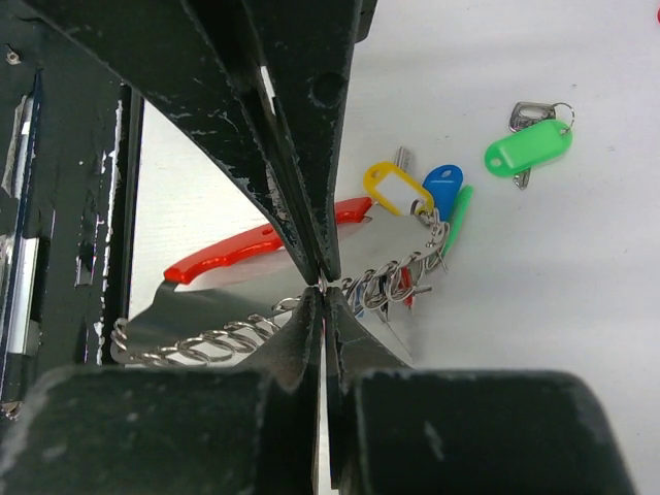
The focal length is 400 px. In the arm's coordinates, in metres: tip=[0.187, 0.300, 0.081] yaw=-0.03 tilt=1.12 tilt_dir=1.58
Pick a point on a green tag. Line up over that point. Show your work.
Green tag: pixel (543, 141)
Going straight down, the gripper lands at: (337, 310)
Gap right in the image ≈ 0.116 m
Gap up in the image ≈ 0.090 m
Image right, in the arm's axes = (cos(yaw), sin(yaw)) = (cos(-0.03), sin(-0.03)) = (1.000, -0.030)
Image up, in the arm's axes = (-sin(yaw), cos(yaw)) = (0.030, 1.000)
Move = gap right × image right + gap up × image up = 0.116 × (1.000, -0.030) + 0.090 × (0.030, 1.000) = (0.119, 0.087) m
New position = tip + move = (0.187, 0.300) + (0.119, 0.087) = (0.306, 0.387) m
Distance to move = √(0.119² + 0.087²) = 0.147 m
Lined up already (within 0.02 m)? 0.147 ≥ 0.02, so no
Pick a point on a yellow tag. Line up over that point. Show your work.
Yellow tag: pixel (390, 186)
Going straight down, the gripper lands at: (337, 310)
Gap right in the image ≈ 0.030 m
Gap up in the image ≈ 0.065 m
Image right, in the arm's axes = (cos(yaw), sin(yaw)) = (cos(-0.03), sin(-0.03)) = (1.000, -0.030)
Image up, in the arm's axes = (-sin(yaw), cos(yaw)) = (0.030, 1.000)
Move = gap right × image right + gap up × image up = 0.030 × (1.000, -0.030) + 0.065 × (0.030, 1.000) = (0.032, 0.064) m
New position = tip + move = (0.187, 0.300) + (0.032, 0.064) = (0.219, 0.364) m
Distance to move = √(0.032² + 0.064²) = 0.072 m
Lined up already (within 0.02 m)? 0.072 ≥ 0.02, so no
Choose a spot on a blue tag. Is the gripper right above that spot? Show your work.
Blue tag: pixel (443, 183)
Going straight down, the gripper lands at: (337, 310)
Gap right in the image ≈ 0.059 m
Gap up in the image ≈ 0.067 m
Image right, in the arm's axes = (cos(yaw), sin(yaw)) = (cos(-0.03), sin(-0.03)) = (1.000, -0.030)
Image up, in the arm's axes = (-sin(yaw), cos(yaw)) = (0.030, 1.000)
Move = gap right × image right + gap up × image up = 0.059 × (1.000, -0.030) + 0.067 × (0.030, 1.000) = (0.061, 0.065) m
New position = tip + move = (0.187, 0.300) + (0.061, 0.065) = (0.248, 0.365) m
Distance to move = √(0.061² + 0.065²) = 0.089 m
Lined up (within 0.02 m)? 0.089 ≥ 0.02, so no
